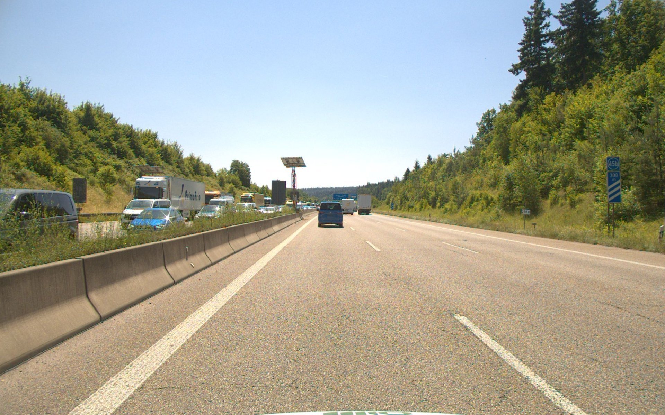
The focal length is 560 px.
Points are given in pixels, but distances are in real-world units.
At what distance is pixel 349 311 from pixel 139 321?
285 cm

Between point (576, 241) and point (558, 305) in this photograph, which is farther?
point (576, 241)

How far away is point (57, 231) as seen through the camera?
956 centimetres

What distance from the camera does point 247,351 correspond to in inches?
232

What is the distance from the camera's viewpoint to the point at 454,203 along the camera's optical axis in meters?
77.4

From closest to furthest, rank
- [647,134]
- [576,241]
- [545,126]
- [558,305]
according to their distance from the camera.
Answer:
[558,305], [576,241], [647,134], [545,126]

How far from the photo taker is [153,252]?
10033mm

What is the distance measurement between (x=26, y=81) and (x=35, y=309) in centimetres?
7765

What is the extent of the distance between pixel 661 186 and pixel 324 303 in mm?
28027

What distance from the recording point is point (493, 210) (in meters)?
57.3

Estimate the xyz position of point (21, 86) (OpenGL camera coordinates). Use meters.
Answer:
(-40.28, 14.26, -71.22)

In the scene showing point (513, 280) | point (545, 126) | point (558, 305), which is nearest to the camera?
point (558, 305)

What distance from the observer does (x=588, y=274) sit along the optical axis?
1280 cm

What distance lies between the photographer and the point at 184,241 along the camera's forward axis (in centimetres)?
1224

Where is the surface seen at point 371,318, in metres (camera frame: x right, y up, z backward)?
(0.45, -1.48, -7.61)

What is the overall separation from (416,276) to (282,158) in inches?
2221

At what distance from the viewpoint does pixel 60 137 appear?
68.9 metres

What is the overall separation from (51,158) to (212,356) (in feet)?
227

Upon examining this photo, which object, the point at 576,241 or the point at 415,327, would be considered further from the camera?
the point at 576,241

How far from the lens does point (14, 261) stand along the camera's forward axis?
20.8 ft

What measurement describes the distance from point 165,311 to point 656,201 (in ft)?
99.6

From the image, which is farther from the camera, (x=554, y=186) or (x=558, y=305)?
(x=554, y=186)

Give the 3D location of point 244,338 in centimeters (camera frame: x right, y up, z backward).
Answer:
(-106, -145, -634)
